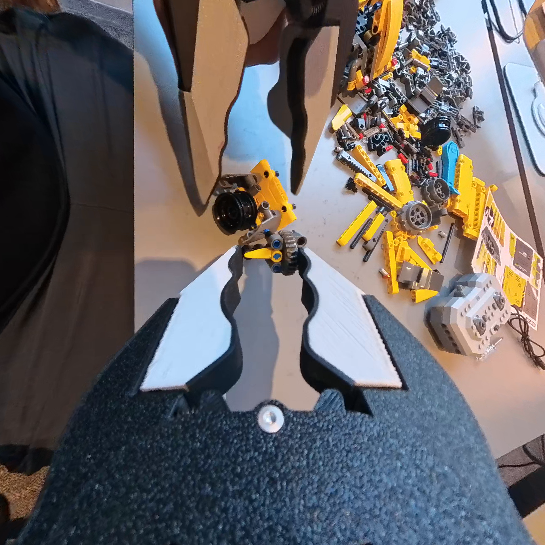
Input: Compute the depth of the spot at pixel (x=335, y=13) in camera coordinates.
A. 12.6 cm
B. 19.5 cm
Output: A
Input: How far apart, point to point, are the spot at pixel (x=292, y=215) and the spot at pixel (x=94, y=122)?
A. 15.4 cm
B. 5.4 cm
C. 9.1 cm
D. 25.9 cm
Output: D
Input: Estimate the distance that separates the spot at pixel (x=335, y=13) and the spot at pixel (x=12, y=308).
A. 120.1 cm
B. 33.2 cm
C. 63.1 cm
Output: B
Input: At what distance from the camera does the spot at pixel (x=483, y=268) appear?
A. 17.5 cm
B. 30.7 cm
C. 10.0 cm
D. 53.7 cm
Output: B
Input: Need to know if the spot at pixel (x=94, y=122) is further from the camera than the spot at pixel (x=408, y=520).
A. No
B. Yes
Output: B
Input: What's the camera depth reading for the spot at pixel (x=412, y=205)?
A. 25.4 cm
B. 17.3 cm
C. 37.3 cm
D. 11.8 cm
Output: A
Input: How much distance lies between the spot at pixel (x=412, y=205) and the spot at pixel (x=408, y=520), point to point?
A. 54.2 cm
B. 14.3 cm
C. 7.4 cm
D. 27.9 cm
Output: D
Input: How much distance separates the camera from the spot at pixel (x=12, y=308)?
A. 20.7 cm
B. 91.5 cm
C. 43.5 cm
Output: A
